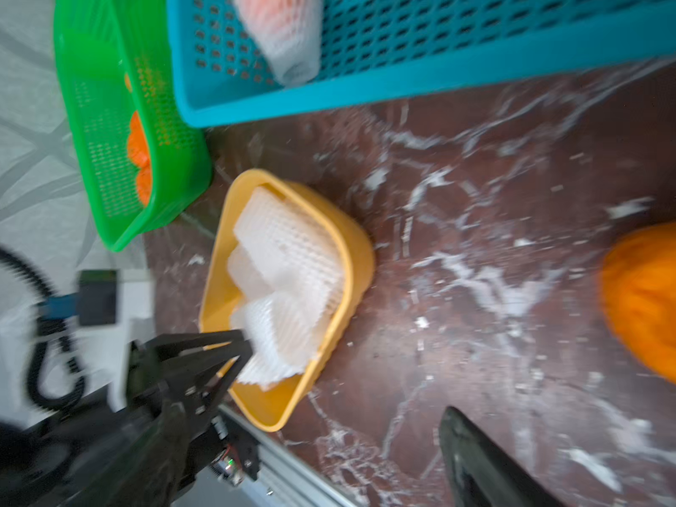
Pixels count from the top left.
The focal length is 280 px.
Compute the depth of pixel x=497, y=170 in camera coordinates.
210 mm
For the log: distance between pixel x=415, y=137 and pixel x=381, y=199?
54 mm
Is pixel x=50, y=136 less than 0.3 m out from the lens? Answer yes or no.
no
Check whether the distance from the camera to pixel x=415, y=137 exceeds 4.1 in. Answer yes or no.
yes
